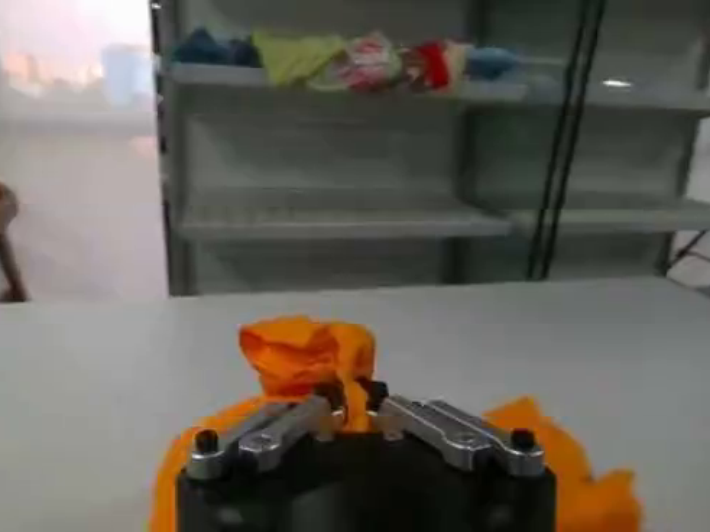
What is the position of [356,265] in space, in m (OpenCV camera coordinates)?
(0.001, -0.002, 1.648)

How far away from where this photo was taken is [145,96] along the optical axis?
152.7 cm

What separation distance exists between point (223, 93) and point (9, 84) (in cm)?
70.3

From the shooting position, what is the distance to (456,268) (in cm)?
171.7

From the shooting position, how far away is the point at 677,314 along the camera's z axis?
68.9cm

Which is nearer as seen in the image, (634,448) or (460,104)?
(634,448)

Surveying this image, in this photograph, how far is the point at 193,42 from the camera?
1.067 m

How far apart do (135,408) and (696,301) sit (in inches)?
30.79

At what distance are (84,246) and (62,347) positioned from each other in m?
1.350

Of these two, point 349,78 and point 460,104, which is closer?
point 349,78

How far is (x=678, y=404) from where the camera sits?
18.72 inches

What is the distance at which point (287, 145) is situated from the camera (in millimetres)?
1490

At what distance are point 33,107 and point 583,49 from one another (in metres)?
1.600

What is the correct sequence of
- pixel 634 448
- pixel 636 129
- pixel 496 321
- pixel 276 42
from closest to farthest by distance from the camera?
1. pixel 634 448
2. pixel 496 321
3. pixel 276 42
4. pixel 636 129

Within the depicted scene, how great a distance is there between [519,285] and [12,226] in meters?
1.664

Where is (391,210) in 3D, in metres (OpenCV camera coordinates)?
(0.104, -0.164, 1.425)

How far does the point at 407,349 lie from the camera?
20.95 inches

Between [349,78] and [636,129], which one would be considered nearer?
[349,78]

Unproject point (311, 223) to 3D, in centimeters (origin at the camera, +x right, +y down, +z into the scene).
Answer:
(-11.5, -11.0, 123.8)

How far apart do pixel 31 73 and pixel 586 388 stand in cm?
172.9

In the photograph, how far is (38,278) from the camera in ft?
5.363

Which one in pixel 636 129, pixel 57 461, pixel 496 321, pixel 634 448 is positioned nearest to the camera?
pixel 57 461

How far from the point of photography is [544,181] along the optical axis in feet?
4.257
